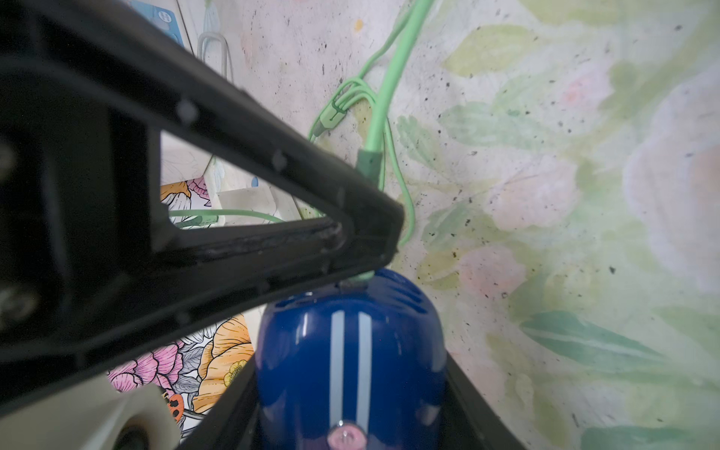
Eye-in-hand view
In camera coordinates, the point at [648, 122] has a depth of 4 in.
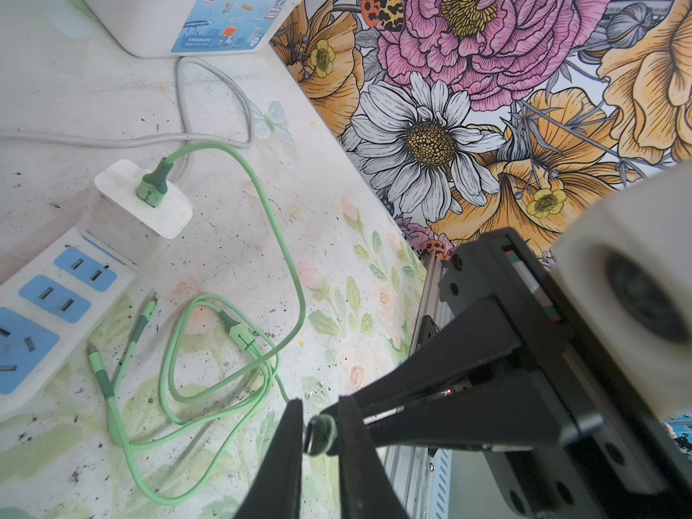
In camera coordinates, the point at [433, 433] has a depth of 4 in.
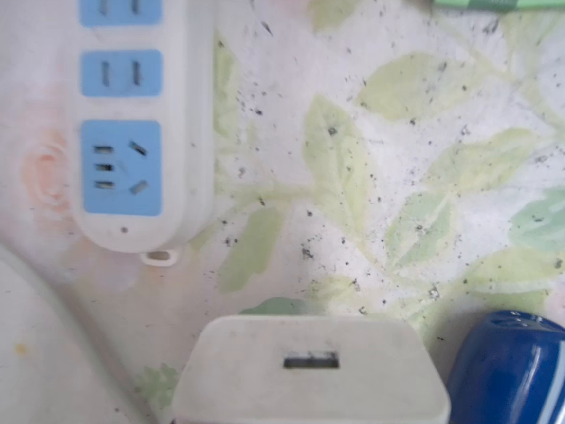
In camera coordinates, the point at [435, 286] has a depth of 5 in.
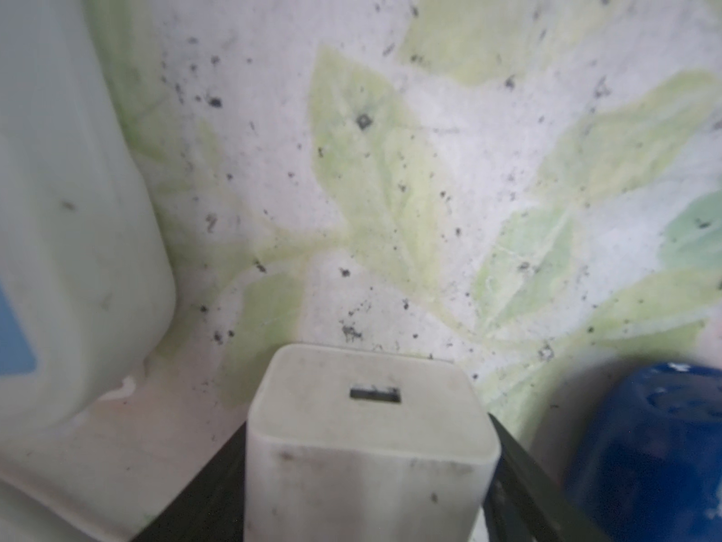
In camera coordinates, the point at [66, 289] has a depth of 2 in.
